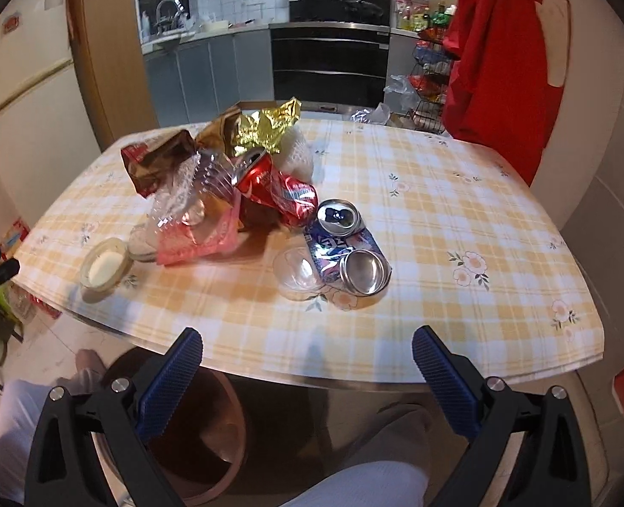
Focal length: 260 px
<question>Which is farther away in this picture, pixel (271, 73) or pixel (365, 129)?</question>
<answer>pixel (271, 73)</answer>
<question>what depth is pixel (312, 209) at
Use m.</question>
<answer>approximately 0.295 m</answer>
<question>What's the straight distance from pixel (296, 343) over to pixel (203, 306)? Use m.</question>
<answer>approximately 0.110 m</answer>
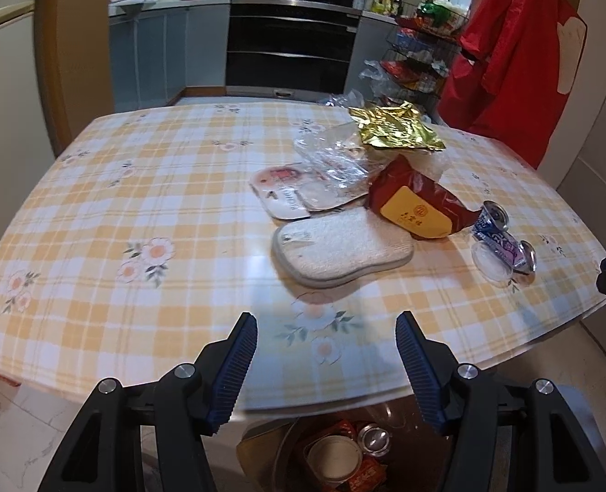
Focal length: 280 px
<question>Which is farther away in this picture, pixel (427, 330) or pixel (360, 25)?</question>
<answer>pixel (360, 25)</answer>
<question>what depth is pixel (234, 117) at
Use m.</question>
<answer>approximately 0.504 m</answer>
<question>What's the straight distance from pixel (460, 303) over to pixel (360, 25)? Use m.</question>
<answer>approximately 1.982 m</answer>
